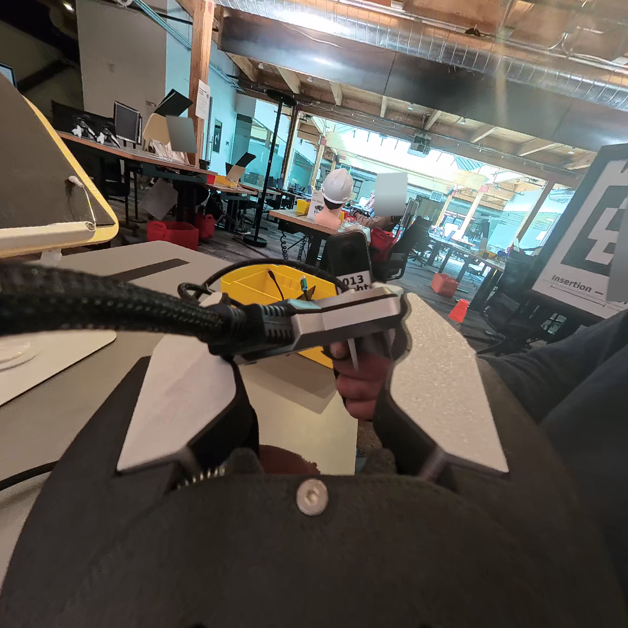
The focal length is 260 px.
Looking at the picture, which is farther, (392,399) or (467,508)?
(392,399)

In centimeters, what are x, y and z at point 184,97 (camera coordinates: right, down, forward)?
(-107.8, -180.8, 220.2)

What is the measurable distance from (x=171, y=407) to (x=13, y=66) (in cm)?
871.4

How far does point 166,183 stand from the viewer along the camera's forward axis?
3.254 meters

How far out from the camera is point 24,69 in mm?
4994

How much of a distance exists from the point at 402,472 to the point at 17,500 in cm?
34.0

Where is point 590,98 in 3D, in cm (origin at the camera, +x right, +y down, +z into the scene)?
(299.5, -232.9, 285.3)

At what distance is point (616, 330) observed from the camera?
12.13 inches

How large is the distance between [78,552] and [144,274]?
2.452 feet

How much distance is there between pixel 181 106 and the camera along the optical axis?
2.268 metres

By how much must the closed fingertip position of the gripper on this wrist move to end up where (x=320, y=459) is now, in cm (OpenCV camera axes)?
(0.8, 19.7, 19.6)

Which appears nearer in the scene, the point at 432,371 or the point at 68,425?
the point at 432,371

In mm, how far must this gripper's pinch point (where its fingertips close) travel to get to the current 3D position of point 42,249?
378

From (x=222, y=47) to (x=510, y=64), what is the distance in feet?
12.158

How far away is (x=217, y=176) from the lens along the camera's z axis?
3529 millimetres

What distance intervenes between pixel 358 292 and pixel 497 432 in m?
0.067

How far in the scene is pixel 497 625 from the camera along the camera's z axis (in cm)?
3.6

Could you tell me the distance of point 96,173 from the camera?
6.822ft

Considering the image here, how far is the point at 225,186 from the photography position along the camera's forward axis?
333.3 cm

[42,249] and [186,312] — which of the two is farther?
[42,249]

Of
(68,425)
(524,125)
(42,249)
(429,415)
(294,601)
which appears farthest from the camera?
(524,125)

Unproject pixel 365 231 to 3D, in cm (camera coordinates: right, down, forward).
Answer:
(44.9, -71.5, 228.2)

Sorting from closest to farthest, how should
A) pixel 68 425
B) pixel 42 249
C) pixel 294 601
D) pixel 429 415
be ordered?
pixel 294 601 → pixel 429 415 → pixel 68 425 → pixel 42 249

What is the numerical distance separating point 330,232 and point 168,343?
5.977ft

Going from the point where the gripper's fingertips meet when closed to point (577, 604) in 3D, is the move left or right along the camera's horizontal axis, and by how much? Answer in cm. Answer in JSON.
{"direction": "right", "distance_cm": 4.0}

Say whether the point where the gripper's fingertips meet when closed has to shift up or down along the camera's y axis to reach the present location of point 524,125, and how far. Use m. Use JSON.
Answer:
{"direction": "up", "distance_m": 2.417}

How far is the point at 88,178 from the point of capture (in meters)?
0.409
